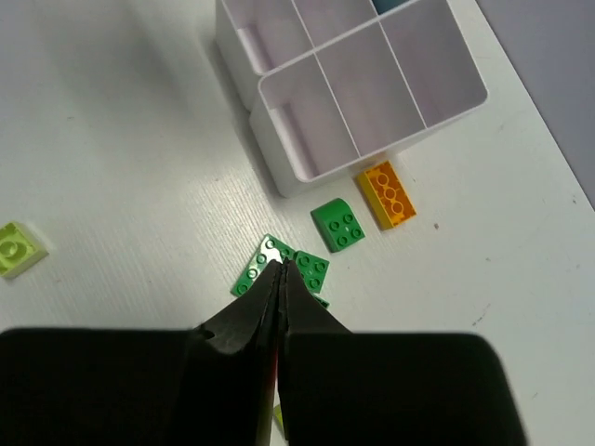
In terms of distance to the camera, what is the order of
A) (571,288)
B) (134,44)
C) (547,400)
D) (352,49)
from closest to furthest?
(352,49) → (134,44) → (547,400) → (571,288)

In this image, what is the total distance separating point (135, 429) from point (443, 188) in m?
0.425

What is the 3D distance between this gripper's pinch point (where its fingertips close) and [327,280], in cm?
21.6

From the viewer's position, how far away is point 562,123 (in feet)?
1.460

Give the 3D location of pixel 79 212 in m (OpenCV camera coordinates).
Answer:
(-0.190, -0.014, 0.314)

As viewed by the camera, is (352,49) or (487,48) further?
(487,48)

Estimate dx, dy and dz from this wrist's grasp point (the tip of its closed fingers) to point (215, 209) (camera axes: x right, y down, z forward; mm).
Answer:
(-72, -34, 194)

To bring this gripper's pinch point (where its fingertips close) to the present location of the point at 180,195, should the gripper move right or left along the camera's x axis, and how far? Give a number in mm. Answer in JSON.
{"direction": "left", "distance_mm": 102}

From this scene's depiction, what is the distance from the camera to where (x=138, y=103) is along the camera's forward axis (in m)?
0.341

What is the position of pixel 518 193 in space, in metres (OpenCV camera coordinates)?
(0.265, -0.042, 0.434)

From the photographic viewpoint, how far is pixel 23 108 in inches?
12.44

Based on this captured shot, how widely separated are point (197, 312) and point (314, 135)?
0.197 meters

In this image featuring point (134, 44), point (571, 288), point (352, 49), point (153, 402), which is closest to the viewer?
point (153, 402)

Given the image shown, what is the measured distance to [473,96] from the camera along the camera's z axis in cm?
28.0

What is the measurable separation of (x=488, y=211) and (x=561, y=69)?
0.187 metres

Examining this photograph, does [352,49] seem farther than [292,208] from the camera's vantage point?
No

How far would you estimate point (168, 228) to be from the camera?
33.1 centimetres

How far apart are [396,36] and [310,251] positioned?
20.8 cm

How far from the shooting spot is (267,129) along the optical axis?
1.039ft

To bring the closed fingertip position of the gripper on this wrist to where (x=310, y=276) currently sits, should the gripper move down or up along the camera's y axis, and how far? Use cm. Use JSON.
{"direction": "down", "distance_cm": 2.8}

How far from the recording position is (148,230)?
0.326 meters

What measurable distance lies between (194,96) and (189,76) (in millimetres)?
21

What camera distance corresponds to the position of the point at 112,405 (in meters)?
0.029

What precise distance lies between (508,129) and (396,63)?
24.7 centimetres

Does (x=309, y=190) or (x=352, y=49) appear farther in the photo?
(x=309, y=190)

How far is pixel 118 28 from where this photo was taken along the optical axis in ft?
1.140

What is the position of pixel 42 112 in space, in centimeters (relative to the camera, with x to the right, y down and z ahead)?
(-22.7, -10.2, 31.9)
